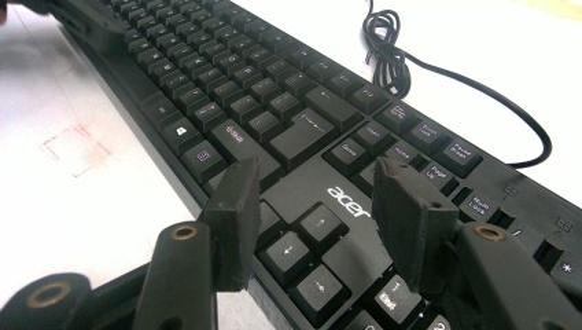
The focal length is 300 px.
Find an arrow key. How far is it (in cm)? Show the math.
Position in the image: (302, 250)
Edges: (271, 271), (304, 244)
Size in pixels = √((304 - 271)² + (271 - 244)²) = 43 px
Physical size ≈ 1.7 cm
Depth = focal length · physical size / size in pixels = 300 · 1.7 / 43 = 11.9 cm
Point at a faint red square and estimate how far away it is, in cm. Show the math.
Position in the image: (74, 149)
Edges: (61, 165), (89, 135)
Size in pixels = √((89 - 61)² + (165 - 135)²) = 41 px
Physical size ≈ 2.5 cm
Depth = focal length · physical size / size in pixels = 300 · 2.5 / 41 = 18.3 cm
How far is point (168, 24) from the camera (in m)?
0.240
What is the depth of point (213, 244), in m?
0.071
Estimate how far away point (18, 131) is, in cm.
19.6
